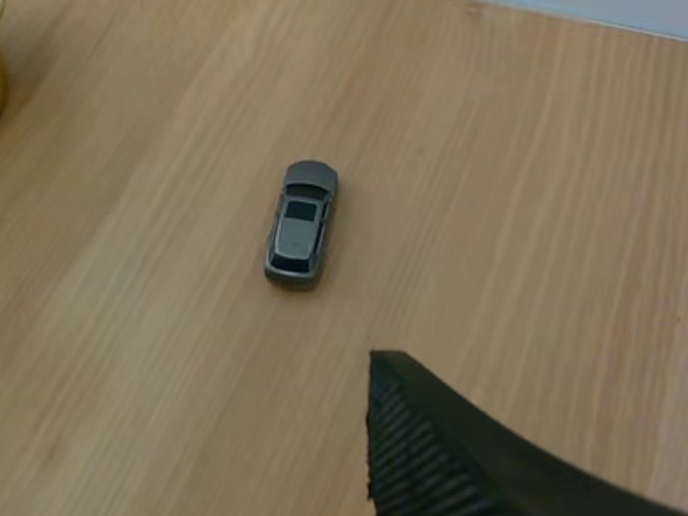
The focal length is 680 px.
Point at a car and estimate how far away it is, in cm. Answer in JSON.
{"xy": [297, 239], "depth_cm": 31.1}
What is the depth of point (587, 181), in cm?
33.4
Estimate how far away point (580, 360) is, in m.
0.287
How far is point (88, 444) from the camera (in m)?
0.293
